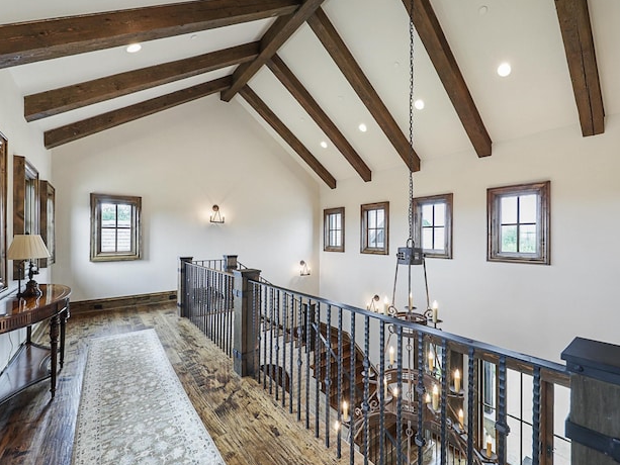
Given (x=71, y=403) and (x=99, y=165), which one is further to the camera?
(x=99, y=165)

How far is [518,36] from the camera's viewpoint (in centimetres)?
369

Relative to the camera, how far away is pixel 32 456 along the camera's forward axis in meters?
2.00

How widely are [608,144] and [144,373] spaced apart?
6091mm

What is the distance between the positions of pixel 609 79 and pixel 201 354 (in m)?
5.77

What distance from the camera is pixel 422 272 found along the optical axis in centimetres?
621

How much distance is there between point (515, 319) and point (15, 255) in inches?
241

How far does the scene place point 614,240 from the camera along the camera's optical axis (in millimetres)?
3972

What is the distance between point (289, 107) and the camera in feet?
22.0

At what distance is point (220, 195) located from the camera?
713 centimetres

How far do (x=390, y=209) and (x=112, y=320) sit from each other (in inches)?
222

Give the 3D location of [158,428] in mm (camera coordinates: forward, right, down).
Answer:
(2316, -1135, 1463)

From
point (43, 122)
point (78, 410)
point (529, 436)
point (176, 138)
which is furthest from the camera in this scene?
point (176, 138)

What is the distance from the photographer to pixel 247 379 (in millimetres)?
3095

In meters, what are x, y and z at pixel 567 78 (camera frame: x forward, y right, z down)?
(3.86, 3.11, -1.86)

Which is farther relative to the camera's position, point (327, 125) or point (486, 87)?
point (327, 125)

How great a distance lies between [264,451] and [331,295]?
20.9ft

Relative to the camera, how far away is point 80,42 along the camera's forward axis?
264 centimetres

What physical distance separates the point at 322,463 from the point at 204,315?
2977 mm

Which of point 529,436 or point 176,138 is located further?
point 176,138

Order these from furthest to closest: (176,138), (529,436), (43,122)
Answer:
(176,138)
(529,436)
(43,122)

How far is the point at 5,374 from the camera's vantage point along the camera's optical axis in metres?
2.78

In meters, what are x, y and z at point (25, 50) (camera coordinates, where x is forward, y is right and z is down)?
(2.44, -2.22, -1.43)
